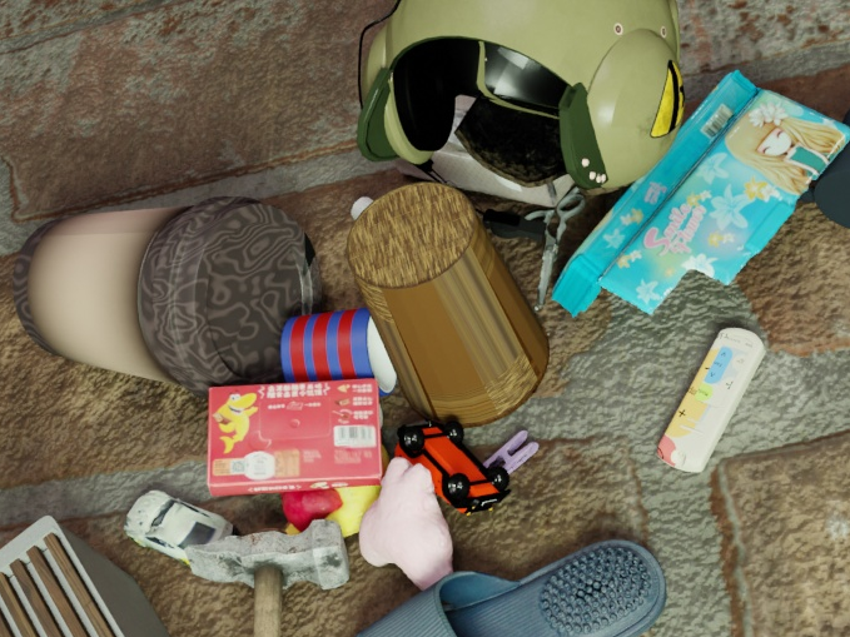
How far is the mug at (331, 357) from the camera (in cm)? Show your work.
Edge pixels: (281, 362), (392, 363)
Physical span ≈ 9.3 cm
Span in the image = √((392 − 281)² + (363 − 362)²) = 111 px
Focal length ≈ 1150 px
Distance from the camera = focal length × physical span ÷ span in the image = 1150 × 9.3 ÷ 111 = 96.4 cm
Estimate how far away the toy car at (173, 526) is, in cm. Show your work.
Edge pixels: (141, 495), (233, 534)
Physical span ≈ 8.2 cm
Span in the image = √((233 − 141)² + (534 − 495)²) = 100 px
Distance from the camera = focal length × physical span ÷ span in the image = 1150 × 8.2 ÷ 100 = 94.3 cm
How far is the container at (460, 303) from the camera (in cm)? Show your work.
Edge pixels: (402, 185), (501, 418)
Physical span ≈ 19.9 cm
Span in the image = √((501 − 402)² + (418 − 185)²) = 253 px
Distance from the camera = focal length × physical span ÷ span in the image = 1150 × 19.9 ÷ 253 = 90.5 cm
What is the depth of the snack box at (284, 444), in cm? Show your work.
Edge pixels: (207, 443), (381, 434)
Physical span ≈ 13.6 cm
Span in the image = √((381 − 207)² + (443 − 434)²) = 174 px
Distance from the camera = focal length × physical span ÷ span in the image = 1150 × 13.6 ÷ 174 = 89.9 cm
